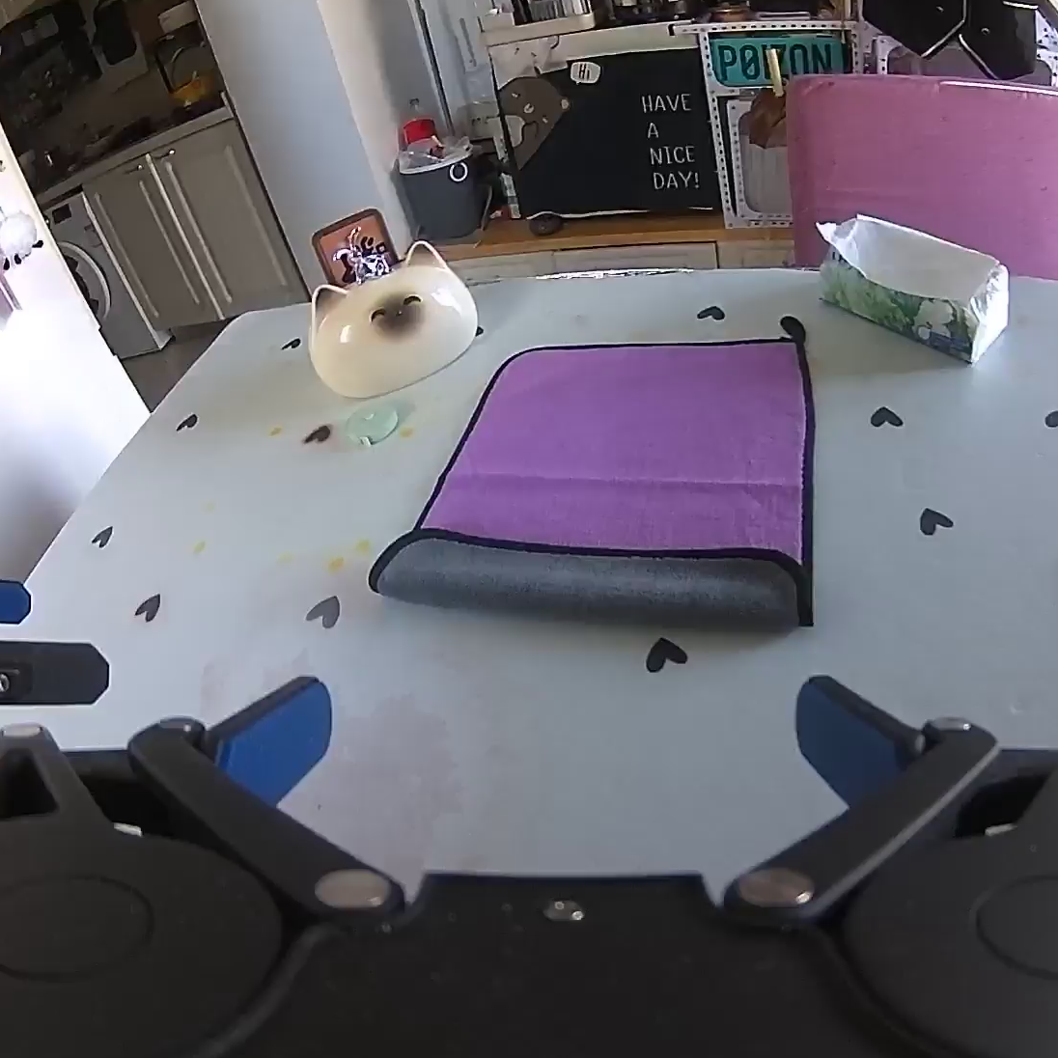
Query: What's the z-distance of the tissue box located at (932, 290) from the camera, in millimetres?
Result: Somewhere near 546 mm.
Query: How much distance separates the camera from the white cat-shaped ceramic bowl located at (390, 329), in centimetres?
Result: 66.2 cm from the camera.
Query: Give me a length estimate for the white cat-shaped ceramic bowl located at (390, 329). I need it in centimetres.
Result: Around 17.2 cm long.
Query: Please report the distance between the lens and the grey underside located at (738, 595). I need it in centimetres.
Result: I'd say 43.5 cm.
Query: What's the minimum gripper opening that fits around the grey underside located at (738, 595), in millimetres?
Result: My estimate is 44 mm.
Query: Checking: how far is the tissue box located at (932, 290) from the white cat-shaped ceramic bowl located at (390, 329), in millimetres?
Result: ~500 mm
